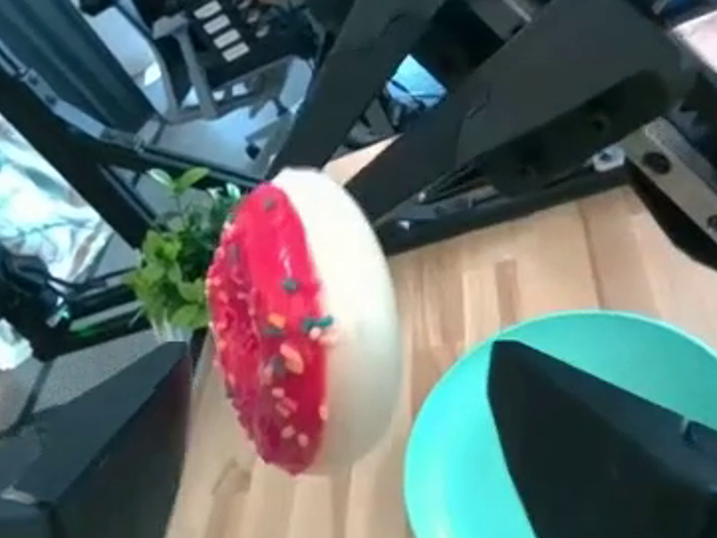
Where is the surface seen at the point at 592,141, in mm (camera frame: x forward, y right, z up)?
(145, 50, 27)

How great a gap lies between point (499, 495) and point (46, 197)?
9.698 ft

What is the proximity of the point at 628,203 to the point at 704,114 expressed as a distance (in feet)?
1.30

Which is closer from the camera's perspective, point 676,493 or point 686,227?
point 676,493

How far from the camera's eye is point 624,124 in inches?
5.45

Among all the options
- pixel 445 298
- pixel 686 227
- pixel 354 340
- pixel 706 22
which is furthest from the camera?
pixel 706 22

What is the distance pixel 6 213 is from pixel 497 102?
2978 millimetres

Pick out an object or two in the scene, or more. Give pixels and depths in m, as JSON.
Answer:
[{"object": "red sprinkled icing", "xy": [281, 328], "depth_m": 0.093}]

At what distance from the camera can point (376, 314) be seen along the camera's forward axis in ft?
0.30

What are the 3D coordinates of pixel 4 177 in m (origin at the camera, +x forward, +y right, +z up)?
(2.670, -1.539, 0.398)

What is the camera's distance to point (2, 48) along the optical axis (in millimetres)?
484

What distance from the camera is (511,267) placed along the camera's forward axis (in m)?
0.53

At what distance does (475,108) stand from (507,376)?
0.06m

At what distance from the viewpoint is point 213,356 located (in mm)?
630

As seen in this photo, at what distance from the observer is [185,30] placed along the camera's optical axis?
1.74 meters

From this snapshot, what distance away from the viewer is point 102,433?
0.228 ft

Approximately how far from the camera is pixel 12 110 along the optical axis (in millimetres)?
504

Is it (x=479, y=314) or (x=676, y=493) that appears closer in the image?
(x=676, y=493)
